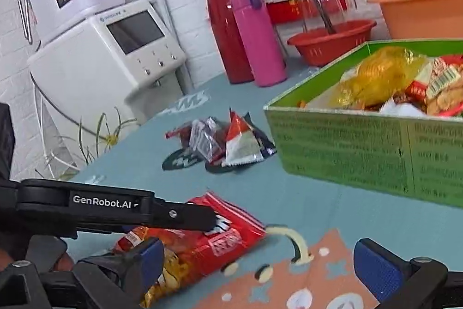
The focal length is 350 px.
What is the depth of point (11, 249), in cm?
16.7
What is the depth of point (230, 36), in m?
0.70
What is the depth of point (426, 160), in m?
0.21
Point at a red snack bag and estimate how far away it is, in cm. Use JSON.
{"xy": [195, 253], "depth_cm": 22.7}
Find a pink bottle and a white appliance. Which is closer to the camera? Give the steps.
Pink bottle: at (247, 1), depth ≈ 57.0 cm
White appliance: at (118, 60), depth ≈ 73.6 cm
Compare the depths: 57.0 < 73.6
Closer: pink bottle
